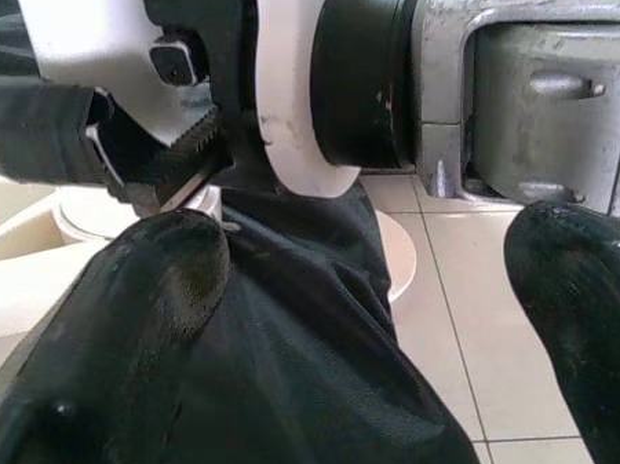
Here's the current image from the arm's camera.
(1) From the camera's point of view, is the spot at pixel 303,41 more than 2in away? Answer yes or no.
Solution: Yes.
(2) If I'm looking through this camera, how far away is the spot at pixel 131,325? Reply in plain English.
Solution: The camera is separated from the spot at pixel 131,325 by 2.6in.
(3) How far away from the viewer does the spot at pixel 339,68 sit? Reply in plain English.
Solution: Seen from the camera, the spot at pixel 339,68 lies at a depth of 4.3in.
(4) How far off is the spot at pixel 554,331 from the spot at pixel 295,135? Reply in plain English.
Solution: A straight line from the spot at pixel 295,135 to the spot at pixel 554,331 would be 2.4in long.
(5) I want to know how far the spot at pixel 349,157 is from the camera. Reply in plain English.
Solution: Measured from the camera, the spot at pixel 349,157 is 4.8in away.
